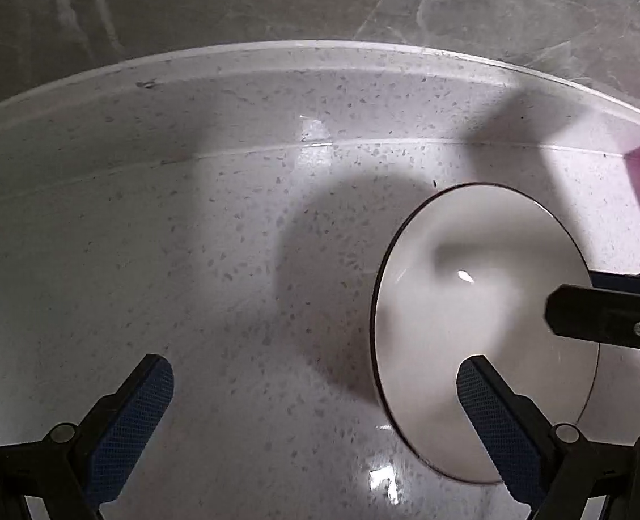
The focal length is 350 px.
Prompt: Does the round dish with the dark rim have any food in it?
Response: No, it looks empty.

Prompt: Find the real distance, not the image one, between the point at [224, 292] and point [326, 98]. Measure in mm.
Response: 100

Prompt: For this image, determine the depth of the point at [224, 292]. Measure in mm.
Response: 154

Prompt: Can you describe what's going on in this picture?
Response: A pale, speckled basin with a curved rim fills most of the view, with a grey surface beyond it. A round, whitish dish with a dark rim rests inside on the right, beside a dark gripper part. More black gripper fingers with textured bluish pads reach in from the bottom corners.

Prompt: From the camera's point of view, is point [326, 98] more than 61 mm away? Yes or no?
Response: Yes

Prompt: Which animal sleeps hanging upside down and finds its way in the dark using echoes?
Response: Many bats do both of those things.

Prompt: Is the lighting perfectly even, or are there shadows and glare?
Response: Shadows and bright glare spots

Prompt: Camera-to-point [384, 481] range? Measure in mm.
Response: 145

